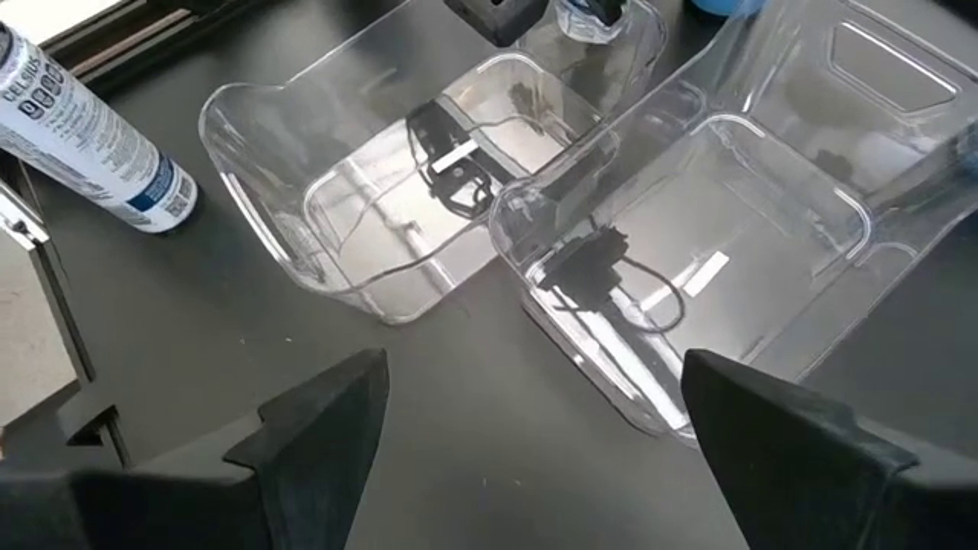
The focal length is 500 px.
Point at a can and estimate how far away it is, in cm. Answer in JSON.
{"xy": [69, 136], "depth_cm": 28.9}
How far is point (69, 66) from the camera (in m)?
0.447
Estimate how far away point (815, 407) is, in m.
0.077
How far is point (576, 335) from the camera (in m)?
0.337
